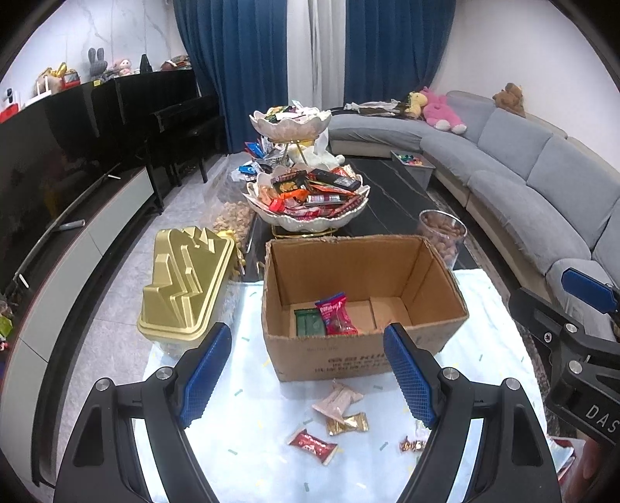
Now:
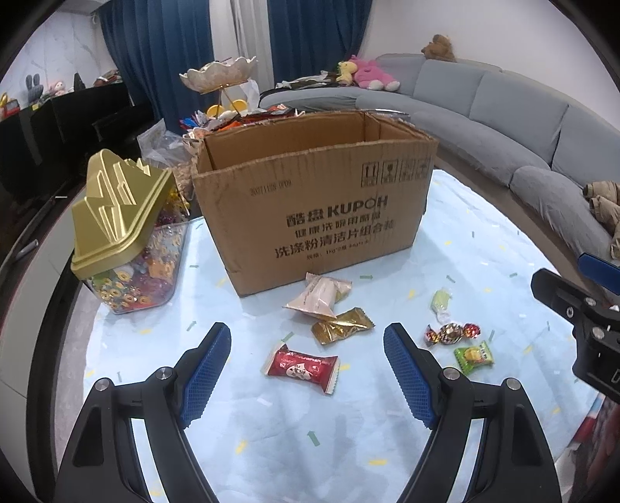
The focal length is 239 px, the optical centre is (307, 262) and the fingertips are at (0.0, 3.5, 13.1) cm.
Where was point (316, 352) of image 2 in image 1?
[324, 437]
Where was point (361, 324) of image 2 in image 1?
[360, 426]
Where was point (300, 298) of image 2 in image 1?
[323, 403]
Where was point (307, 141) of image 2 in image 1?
[363, 261]
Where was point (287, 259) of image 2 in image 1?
[322, 372]
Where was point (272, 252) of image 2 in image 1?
[312, 369]
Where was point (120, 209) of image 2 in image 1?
[189, 298]
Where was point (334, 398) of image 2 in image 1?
[328, 467]
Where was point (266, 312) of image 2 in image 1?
[297, 399]
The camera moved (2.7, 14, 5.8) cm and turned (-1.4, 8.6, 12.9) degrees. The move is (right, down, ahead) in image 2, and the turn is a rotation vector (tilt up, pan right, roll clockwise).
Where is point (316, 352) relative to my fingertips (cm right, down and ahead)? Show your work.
Match in image 1: (324, 437)
Lens distortion: too large to triangulate
Estimated depth ≈ 21.2 cm
Right of the camera ≈ 0.9 cm
Down from the camera ≈ 8.4 cm
From the fingertips = (right, down, depth) − fingertips = (0.9, 8.4, 21.2) − (0.0, 3.5, 13.1) = (0.9, 4.9, 8.1) cm
Between the fingers? no
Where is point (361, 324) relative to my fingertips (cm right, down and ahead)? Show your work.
Match in image 1: (360, 426)
Lens distortion: too large to triangulate
Estimated depth ≈ 22.0 cm
Right of the camera ≈ 5.2 cm
Down from the camera ≈ 5.9 cm
From the fingertips = (right, down, depth) − fingertips = (5.2, 5.9, 22.0) − (0.0, 3.5, 13.1) = (5.2, 2.4, 8.9) cm
Between the fingers? no
